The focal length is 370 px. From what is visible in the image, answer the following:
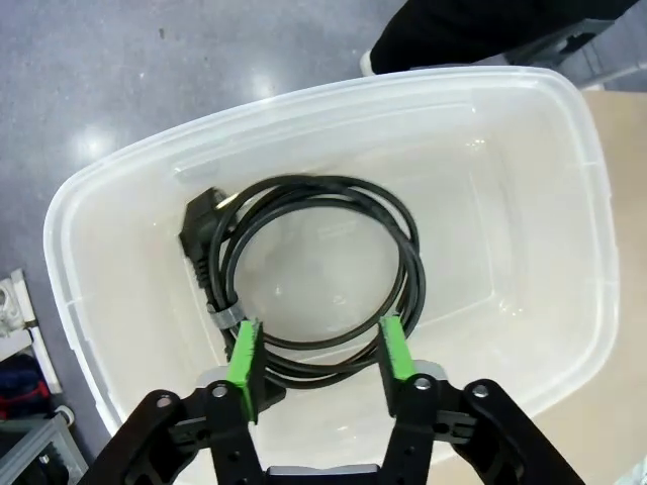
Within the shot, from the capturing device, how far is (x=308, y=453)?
298 mm

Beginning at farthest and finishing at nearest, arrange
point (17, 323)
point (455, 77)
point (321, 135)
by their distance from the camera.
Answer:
point (17, 323) > point (321, 135) > point (455, 77)

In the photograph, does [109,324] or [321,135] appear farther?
[321,135]

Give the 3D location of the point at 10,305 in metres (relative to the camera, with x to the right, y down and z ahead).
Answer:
(-1.225, 0.225, 1.048)

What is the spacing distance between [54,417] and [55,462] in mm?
188

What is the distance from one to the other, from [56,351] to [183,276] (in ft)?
4.405

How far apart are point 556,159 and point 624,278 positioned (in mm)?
239

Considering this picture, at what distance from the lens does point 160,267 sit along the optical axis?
0.852 feet

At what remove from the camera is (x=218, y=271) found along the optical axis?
22.9 cm

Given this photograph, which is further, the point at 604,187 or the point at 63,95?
the point at 63,95

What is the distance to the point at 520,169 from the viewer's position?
253mm

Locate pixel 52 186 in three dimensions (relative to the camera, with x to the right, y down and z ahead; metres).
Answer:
(-1.012, -0.232, 1.093)

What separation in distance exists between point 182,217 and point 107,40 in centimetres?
132.3

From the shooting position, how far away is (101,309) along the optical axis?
0.185 m

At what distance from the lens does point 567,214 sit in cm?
21.5

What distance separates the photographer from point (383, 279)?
285 mm

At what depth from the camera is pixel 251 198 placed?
0.788ft
